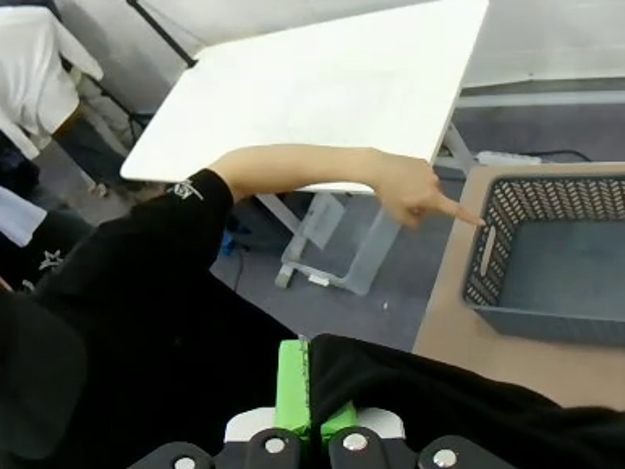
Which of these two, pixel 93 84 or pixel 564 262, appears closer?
pixel 564 262

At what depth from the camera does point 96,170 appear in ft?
11.021

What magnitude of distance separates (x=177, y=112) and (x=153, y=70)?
167.1 cm

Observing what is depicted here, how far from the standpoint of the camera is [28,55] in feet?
8.976

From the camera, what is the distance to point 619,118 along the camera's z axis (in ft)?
6.317

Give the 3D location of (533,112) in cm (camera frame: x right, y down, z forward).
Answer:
(87.6, -46.9, 217.5)

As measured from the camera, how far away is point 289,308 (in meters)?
2.380

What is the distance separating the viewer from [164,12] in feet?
9.013

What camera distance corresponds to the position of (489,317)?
0.814 meters

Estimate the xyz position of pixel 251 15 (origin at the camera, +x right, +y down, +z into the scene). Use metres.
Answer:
(-0.273, -0.992, 2.527)

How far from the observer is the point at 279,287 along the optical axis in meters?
2.475

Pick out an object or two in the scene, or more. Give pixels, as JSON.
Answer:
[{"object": "black garment", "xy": [502, 427]}]

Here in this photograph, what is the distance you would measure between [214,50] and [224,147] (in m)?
0.569

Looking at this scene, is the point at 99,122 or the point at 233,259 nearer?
the point at 233,259

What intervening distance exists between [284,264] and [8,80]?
181.6 cm

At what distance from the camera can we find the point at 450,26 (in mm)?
1327

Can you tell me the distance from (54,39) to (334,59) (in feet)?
6.484
